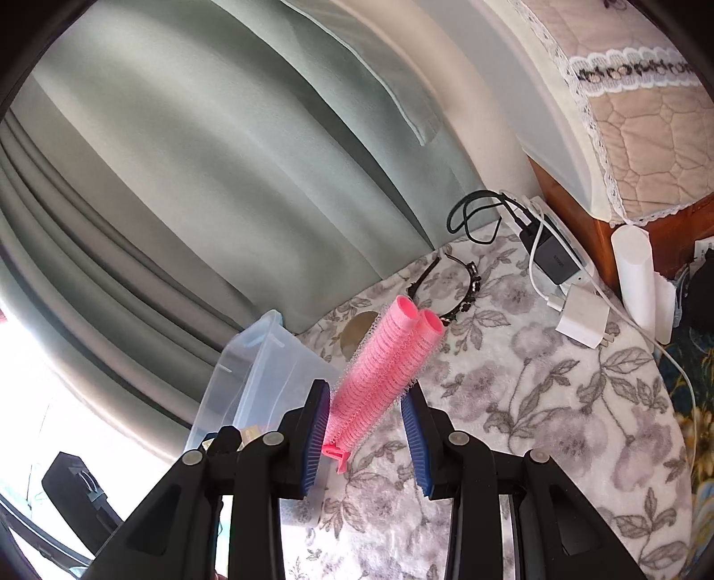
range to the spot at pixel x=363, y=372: 0.11 meters.
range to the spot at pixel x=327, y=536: 0.27 meters.
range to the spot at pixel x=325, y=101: 0.28 meters.
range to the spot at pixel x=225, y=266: 0.48 meters.
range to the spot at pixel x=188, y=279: 0.52 meters.
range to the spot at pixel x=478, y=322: 0.33 meters.
